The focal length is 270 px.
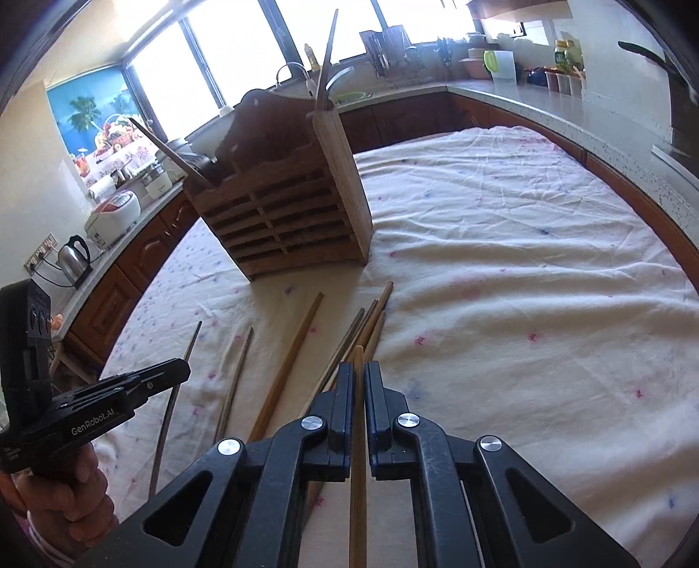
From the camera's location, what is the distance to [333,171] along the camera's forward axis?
0.595 feet

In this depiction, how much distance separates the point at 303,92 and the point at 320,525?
6.160 feet

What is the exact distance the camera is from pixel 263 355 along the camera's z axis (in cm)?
20.4

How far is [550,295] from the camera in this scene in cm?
15.5

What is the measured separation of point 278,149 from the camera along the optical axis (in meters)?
0.20

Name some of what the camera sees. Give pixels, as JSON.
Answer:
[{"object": "wooden chopstick", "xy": [358, 437]}]

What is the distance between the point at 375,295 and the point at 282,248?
10.1cm

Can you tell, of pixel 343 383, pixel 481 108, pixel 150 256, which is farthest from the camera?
pixel 150 256

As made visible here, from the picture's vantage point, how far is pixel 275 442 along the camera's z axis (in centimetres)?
6.3

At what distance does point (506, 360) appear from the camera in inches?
5.51

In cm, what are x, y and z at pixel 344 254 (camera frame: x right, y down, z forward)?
(-1.0, -4.0, 23.6)

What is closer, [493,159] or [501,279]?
[501,279]

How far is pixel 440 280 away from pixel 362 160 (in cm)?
33.0

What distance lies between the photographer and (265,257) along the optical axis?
25.7cm

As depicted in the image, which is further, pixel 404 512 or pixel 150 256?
pixel 150 256

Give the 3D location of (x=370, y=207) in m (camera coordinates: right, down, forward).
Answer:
(0.018, -0.110, 0.309)

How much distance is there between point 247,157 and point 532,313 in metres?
0.24

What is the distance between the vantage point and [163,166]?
1.28m
